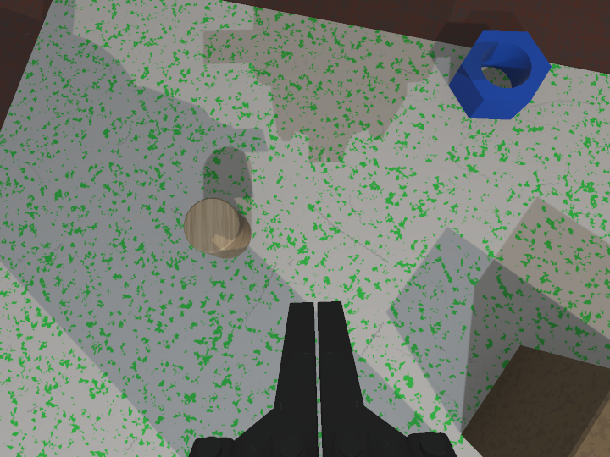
**the depth at the nut at pixel (507,59)? Roughly is fine.**
about 20 centimetres

**How much distance separates the camera from the point at (529,115)? Roughly is fine.**
about 21 centimetres

**Report the depth value at the point at (404,8). Roughly is fine.**
about 22 centimetres

**Tell me the distance between the camera and the cylinder at pixel (217,228). Roughly is fine.**
about 17 centimetres

**Which is the closer of the two, the point at (538,316) or the point at (141,55)?**
the point at (538,316)

**Estimate depth: the point at (375,49). Roughly is fine.**
about 22 centimetres

**how far away is the point at (594,323) from the camera in this shot
Roughly is fine.**
about 19 centimetres

